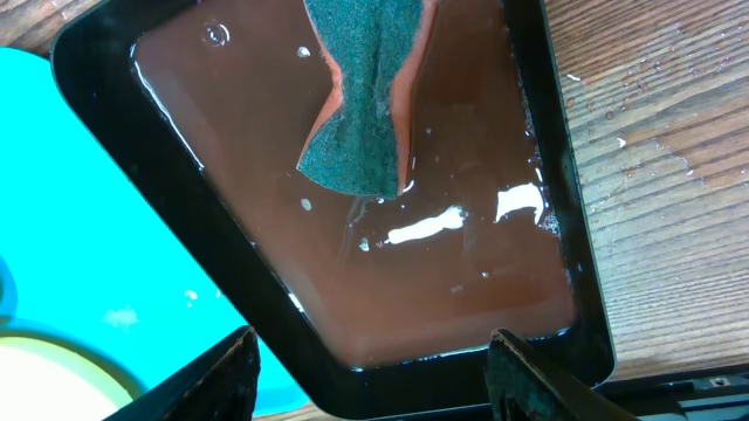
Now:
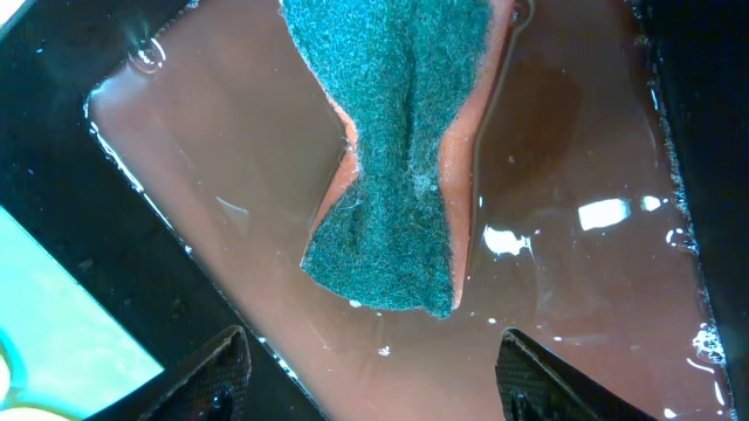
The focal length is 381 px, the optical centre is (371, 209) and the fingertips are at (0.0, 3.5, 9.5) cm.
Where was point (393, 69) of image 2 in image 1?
[369, 34]
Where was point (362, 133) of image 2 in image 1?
[347, 73]
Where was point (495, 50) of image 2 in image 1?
[425, 30]
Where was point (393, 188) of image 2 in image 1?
[364, 108]
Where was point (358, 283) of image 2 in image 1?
[338, 175]
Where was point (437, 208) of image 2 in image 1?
[389, 126]
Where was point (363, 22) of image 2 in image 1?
[353, 5]
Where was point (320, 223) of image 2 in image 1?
[314, 136]
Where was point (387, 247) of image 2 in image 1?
[359, 148]
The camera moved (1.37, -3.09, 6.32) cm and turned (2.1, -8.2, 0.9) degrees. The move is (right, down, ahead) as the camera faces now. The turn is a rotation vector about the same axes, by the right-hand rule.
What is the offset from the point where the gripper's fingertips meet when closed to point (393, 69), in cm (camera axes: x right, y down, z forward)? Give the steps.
In image 1: (369, 34)
Lens distortion: small
Corrected for the turn = (369, 34) rotated by (-2.1, 8.2, -0.9) degrees = (421, 49)
Disparity in x = 421 - 393 = 28 px
Pixels from centre = 421 - 371 = 50 px
Depth = (focal length * move right - pixels from centre * move ahead) / disparity = (381 * 1.37 - 50 * 6.32) / 28 = (521.97 - 316) / 28 = 205.97 / 28 = 7.4 cm
Right of the camera = (x - centre x) * depth / focal length = (393 - 371) * 7.4 / 381 = 0.4 cm
Down from the camera = (y - centre y) * depth / focal length = (69 - 209) * 7.4 / 381 = -2.7 cm
From the fingertips = (right, down, depth) - fingertips = (0.4, -2.7, 7.4) - (0.0, 3.5, 9.5) = (0.4, -6.2, -2.1) cm
Would the fingertips close on that exact spot? no
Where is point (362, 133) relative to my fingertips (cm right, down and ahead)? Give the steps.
In image 1: (347, 73)
Lens distortion: small
Corrected for the turn = (347, 73) rotated by (-2.1, 8.2, -0.9) degrees = (400, 88)
Disparity in y = 88 - 133 = -45 px
Pixels from centre = 88 - 209 = -121 px
Depth = (focal length * move down - pixels from centre * move ahead) / disparity = (381 * (-3.09) - (-121) * 6.32) / (-45) = (-1177.29 - (-764.72)) / (-45) = -412.57 / (-45) = 9.2 cm
Right of the camera = (x - centre x) * depth / focal length = (362 - 371) * 9.2 / 381 = -0.2 cm
Down from the camera = (y - centre y) * depth / focal length = (133 - 209) * 9.2 / 381 = -1.8 cm
From the fingertips = (right, down, depth) - fingertips = (-0.2, -1.8, 9.2) - (0.0, 3.5, 9.5) = (-0.2, -5.3, -0.3) cm
Would the fingertips close on that exact spot? no
